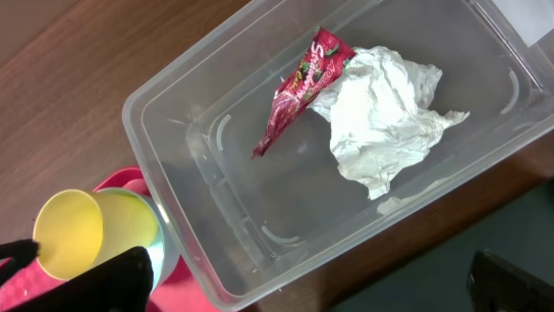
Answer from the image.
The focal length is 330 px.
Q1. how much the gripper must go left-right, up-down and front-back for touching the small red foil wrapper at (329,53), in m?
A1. Right: 0.016 m, up: 0.021 m, forward: 0.230 m.

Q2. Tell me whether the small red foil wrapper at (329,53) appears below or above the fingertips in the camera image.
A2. Above.

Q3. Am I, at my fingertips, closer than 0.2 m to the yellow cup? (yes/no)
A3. No.

